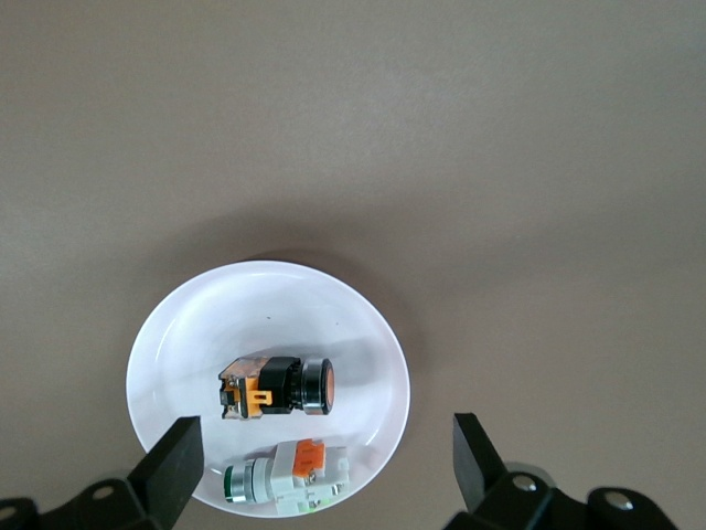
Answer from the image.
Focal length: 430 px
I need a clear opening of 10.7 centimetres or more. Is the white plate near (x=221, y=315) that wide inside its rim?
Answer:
Yes
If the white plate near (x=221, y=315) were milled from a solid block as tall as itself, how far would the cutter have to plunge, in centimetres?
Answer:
1.7
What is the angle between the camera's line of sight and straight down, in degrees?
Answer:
12
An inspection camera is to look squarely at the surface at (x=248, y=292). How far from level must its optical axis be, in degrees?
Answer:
88
